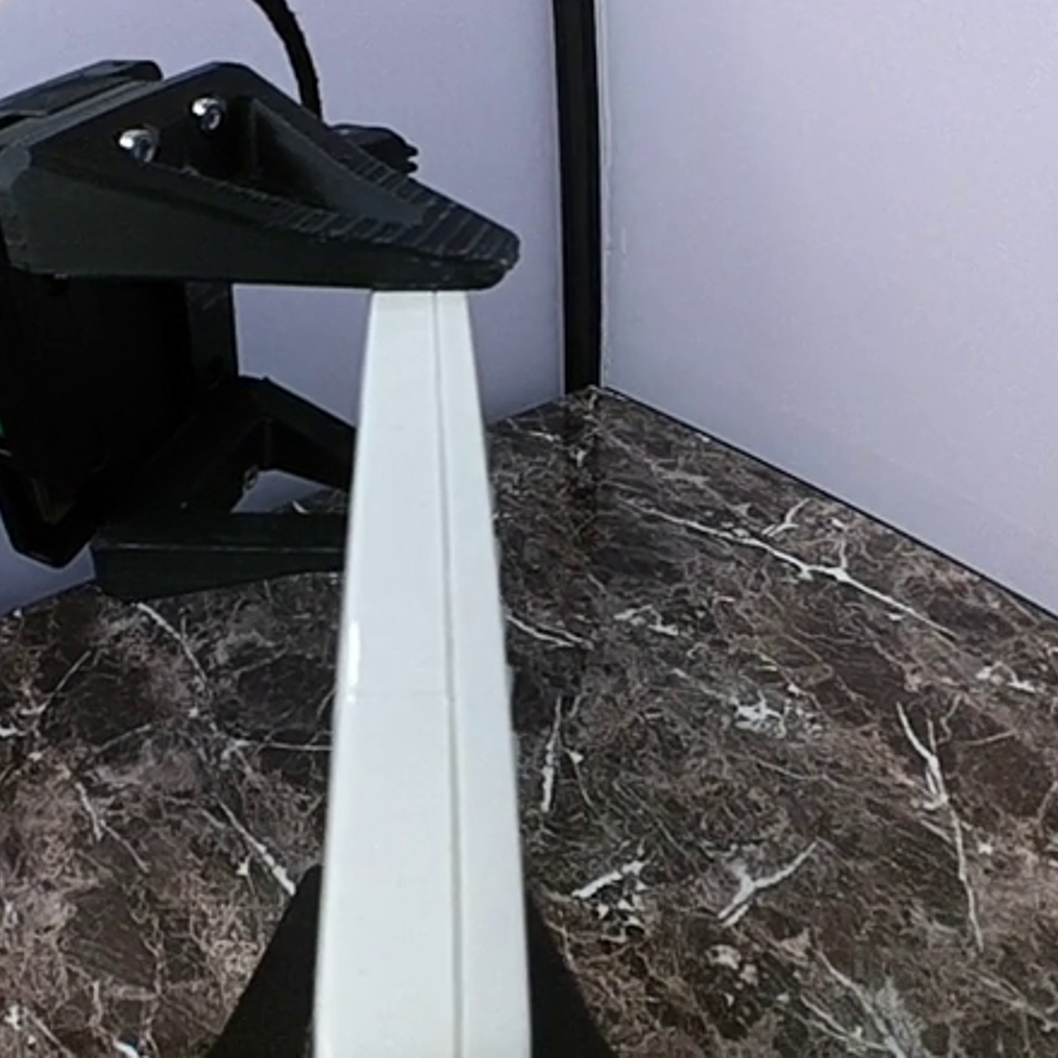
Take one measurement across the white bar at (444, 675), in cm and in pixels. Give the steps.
True size ≈ 1.5 cm
Opposite edges: (337, 675), (508, 675)
Size in pixels = 508 − 337 = 171 px
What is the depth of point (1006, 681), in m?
0.425
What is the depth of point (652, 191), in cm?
72.9
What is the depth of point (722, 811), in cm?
38.6
